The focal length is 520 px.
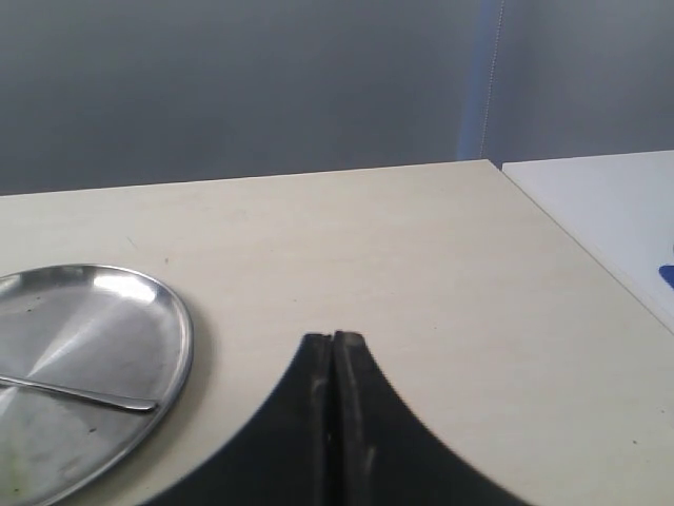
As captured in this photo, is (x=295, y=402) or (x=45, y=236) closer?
(x=295, y=402)

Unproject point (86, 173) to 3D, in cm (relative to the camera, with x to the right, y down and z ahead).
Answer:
(-42.6, -9.8, 89.5)

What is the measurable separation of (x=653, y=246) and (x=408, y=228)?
0.257 meters

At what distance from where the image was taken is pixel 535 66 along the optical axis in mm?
893

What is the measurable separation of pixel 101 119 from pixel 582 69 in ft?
2.654

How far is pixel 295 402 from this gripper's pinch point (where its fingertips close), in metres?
0.036

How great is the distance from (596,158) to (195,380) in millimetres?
620

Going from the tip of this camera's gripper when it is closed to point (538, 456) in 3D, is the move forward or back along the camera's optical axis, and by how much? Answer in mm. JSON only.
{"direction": "forward", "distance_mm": 229}

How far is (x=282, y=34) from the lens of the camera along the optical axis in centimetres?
83.8

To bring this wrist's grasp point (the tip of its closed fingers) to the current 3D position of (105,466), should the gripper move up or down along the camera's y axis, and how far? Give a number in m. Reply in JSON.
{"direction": "down", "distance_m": 0.117}

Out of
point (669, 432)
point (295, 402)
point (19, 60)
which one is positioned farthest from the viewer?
point (19, 60)

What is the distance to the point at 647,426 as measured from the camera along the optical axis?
0.368 metres

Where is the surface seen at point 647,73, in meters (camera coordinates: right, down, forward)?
(0.534, -0.269, 0.898)

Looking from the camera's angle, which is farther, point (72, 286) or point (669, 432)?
point (72, 286)

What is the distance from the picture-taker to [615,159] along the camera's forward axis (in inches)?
28.86

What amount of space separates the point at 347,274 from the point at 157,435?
0.227 meters

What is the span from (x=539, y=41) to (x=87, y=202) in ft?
2.423

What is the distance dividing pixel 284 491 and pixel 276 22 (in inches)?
33.54

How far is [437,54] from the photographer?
2.956ft

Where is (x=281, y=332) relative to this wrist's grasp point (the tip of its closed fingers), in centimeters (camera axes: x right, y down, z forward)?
(-4.6, 5.6, 32.7)

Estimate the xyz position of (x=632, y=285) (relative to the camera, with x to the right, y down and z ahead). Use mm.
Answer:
(283, 52, 499)

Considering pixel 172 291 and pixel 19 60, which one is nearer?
pixel 172 291

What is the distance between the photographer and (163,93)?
0.849 meters

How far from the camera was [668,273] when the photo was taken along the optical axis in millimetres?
509

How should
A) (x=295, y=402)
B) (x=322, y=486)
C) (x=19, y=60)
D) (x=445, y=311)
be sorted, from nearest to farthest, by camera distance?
(x=322, y=486)
(x=295, y=402)
(x=445, y=311)
(x=19, y=60)

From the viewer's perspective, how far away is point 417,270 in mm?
521

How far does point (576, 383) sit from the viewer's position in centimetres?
40.1
